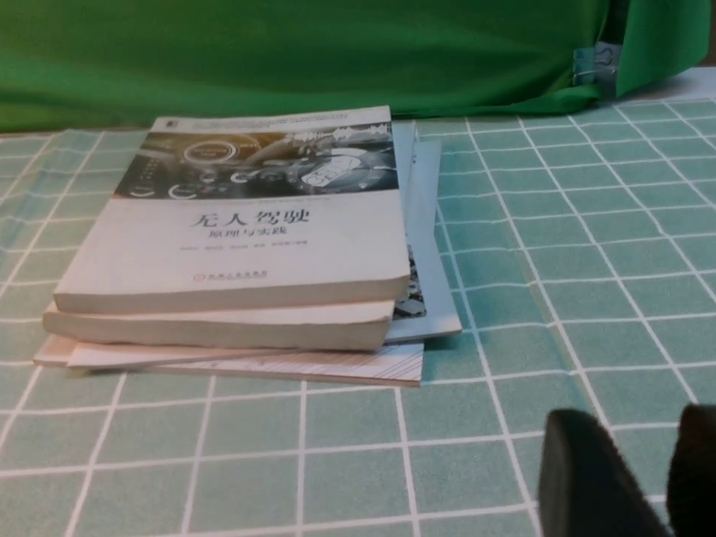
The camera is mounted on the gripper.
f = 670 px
distance from camera to point (456, 68)? Report lengths in centimeters. about 63.7 cm
Okay, point (425, 236) versus point (110, 413): which one's closer to the camera? point (110, 413)
Please give distance of point (471, 282) from point (456, 68). Report lengths in centimeters. about 28.5 cm
What's the distance to point (465, 459) from the camera position? Report lengths in centimeters. about 31.1 cm
How far is point (465, 459) from point (7, 158)? Report lengths in centimeters. about 51.8 cm
What's the depth to point (471, 282)? Report lengths in centimeters. about 43.1 cm
At what distance from the camera does point (7, 158) appear? Report lengths in centimeters. about 62.7 cm
How far does the camera sit from point (297, 184)? Report lengths in centimeters. about 43.8 cm
